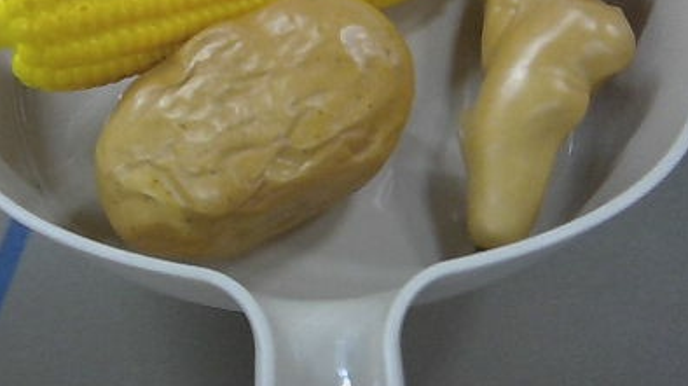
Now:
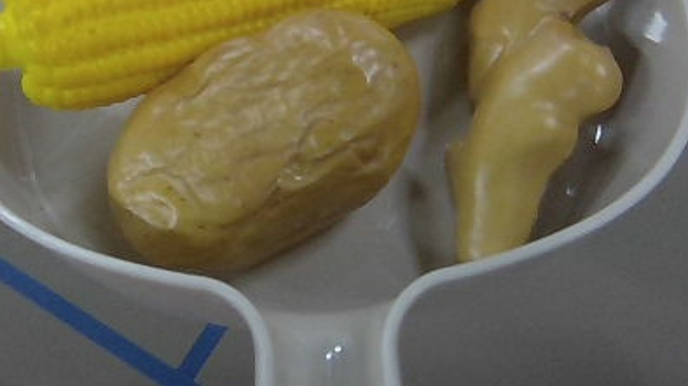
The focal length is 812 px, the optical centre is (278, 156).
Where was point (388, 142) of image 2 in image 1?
moved
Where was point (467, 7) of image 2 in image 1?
moved
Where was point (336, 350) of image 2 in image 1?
moved
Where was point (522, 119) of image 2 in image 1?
moved
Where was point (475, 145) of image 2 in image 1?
moved
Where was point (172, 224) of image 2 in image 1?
moved
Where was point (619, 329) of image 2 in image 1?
out of view
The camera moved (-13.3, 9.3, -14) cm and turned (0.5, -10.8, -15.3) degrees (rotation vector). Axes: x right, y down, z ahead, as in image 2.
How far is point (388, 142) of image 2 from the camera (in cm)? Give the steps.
In image 1: it moved, so can't triangulate
Estimated depth ≈ 18.2 cm
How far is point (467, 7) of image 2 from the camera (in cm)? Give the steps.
In image 1: it moved, so can't triangulate
Estimated depth ≈ 21.9 cm
